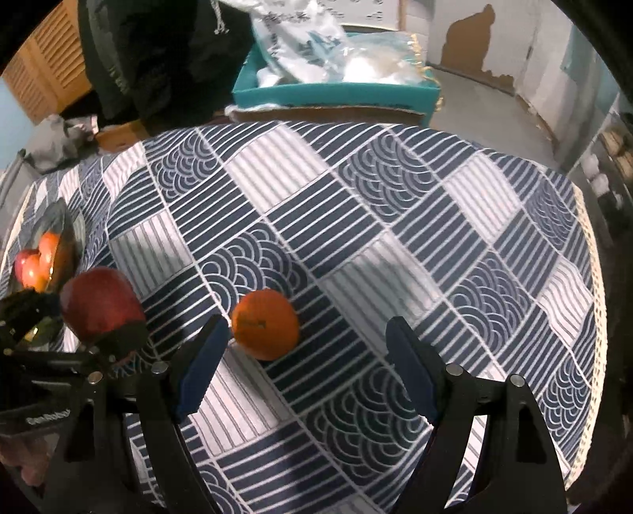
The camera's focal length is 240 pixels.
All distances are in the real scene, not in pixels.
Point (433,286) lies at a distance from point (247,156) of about 20.4cm.
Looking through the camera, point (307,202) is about 20.9cm away.
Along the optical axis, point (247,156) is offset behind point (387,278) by 4.0cm.
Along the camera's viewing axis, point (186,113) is 61.0cm out.
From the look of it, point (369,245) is 19.2cm from the camera.
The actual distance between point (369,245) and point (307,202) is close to 6.5cm.
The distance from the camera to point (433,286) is 17.4cm.
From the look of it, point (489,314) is 15.6cm from the camera.
